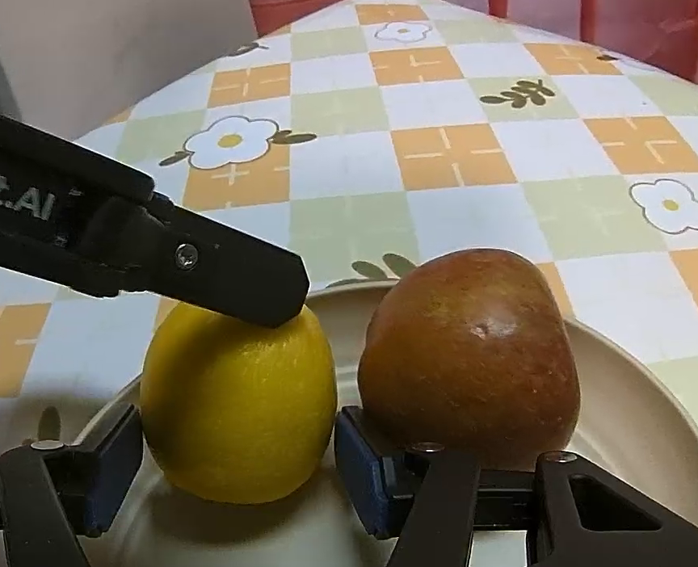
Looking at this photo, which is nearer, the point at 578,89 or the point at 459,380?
the point at 459,380

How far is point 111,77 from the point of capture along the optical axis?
107.7cm

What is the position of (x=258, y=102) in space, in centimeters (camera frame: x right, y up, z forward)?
(-5.4, 11.3, 36.1)

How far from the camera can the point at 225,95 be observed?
0.375 m

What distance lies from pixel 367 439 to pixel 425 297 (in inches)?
1.69

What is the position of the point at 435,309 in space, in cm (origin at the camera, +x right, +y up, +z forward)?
(2.1, -0.6, 14.8)

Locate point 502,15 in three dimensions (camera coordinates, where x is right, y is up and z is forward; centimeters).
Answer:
(21.0, 34.1, 71.1)

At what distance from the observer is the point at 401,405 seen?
0.144 meters

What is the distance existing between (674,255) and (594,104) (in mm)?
127

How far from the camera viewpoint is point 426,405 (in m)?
0.140

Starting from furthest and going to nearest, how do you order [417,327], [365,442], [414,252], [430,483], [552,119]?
1. [552,119]
2. [414,252]
3. [417,327]
4. [365,442]
5. [430,483]

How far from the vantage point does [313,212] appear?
27.6cm

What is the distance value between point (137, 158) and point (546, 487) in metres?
0.308

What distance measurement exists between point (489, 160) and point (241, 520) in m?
0.207

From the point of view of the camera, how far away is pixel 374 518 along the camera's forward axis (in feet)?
0.345

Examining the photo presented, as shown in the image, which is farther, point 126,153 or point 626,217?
point 126,153

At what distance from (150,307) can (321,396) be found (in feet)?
0.435

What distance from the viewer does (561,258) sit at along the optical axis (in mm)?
239

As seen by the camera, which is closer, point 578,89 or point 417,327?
point 417,327

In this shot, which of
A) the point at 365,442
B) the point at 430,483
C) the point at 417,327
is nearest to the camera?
the point at 430,483

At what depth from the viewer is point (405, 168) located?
11.58 inches

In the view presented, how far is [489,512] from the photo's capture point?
91mm

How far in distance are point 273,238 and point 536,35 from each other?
0.273m
